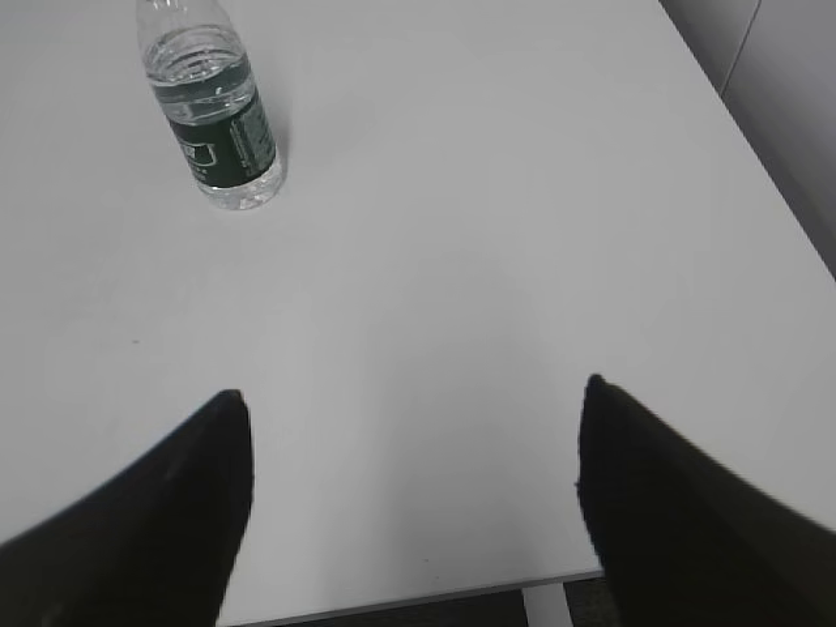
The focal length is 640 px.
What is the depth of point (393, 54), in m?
0.546
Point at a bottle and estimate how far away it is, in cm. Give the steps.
Location: (213, 111)
Opposite edges: (164, 115), (256, 81)
Apparent span = sqrt((256 - 164)^2 + (115 - 81)^2) = 98 px
Physical span: about 5.8 cm
Depth = focal length * physical span / apparent span = 640 * 5.8 / 98 = 37.9 cm
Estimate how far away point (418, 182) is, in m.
0.460
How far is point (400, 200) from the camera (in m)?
0.450
